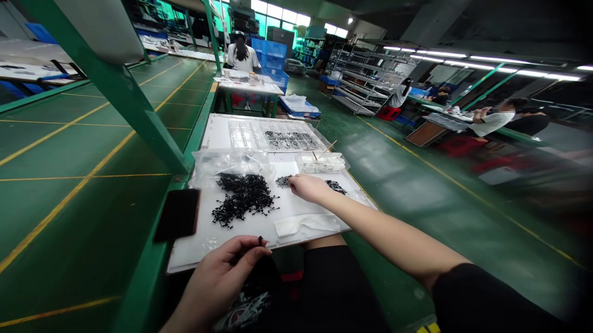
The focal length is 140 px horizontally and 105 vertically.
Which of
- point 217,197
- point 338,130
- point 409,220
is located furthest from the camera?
point 338,130

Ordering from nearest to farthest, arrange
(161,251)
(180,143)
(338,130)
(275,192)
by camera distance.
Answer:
(161,251) → (275,192) → (180,143) → (338,130)

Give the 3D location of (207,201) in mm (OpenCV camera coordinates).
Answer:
(-245, 132, 407)

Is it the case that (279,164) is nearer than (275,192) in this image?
No

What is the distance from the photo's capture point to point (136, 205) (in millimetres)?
462

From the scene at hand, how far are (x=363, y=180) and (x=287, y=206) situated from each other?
1.67 meters

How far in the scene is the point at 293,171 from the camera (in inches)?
23.41

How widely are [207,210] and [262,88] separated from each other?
1.62m

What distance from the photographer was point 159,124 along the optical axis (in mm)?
318

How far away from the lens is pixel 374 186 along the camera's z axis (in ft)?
6.04

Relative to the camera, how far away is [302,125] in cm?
97.2

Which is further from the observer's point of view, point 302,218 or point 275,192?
point 275,192

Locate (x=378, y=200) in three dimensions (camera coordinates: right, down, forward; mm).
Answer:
(957, 519, 1625)

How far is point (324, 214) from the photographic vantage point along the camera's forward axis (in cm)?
45.1

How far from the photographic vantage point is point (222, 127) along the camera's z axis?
29.26 inches

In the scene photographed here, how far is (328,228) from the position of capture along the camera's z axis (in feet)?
1.36

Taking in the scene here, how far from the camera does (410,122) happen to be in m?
3.97

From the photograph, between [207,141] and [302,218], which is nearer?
[302,218]

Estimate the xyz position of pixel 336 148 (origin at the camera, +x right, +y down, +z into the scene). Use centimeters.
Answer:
(68.6, -38.9, 230.5)

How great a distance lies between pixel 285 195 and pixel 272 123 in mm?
623

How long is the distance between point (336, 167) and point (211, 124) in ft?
2.28

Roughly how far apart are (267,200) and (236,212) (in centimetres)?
9.5

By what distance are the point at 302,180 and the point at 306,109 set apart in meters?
1.52
